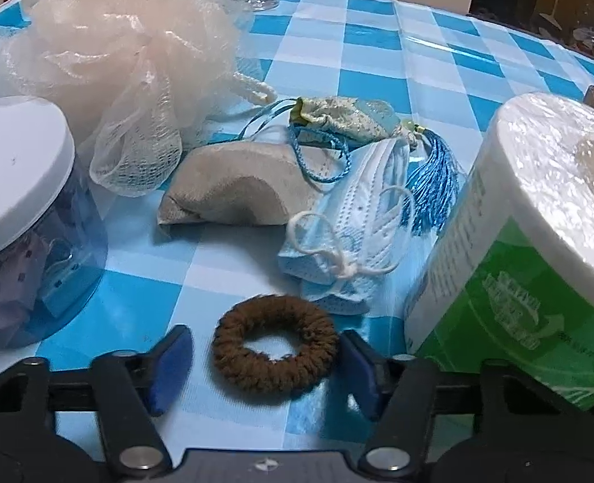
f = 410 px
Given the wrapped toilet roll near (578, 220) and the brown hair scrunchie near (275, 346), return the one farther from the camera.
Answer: The brown hair scrunchie
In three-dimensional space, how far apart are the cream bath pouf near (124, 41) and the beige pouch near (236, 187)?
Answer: Approx. 8.5 centimeters
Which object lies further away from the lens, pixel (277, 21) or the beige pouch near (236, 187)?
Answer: Pixel (277, 21)
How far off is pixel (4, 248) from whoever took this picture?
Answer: Approx. 11.8 centimeters
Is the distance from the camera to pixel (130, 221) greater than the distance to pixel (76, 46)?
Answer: Yes
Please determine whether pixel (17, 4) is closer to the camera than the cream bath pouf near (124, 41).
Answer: No
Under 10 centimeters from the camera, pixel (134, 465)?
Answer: Yes
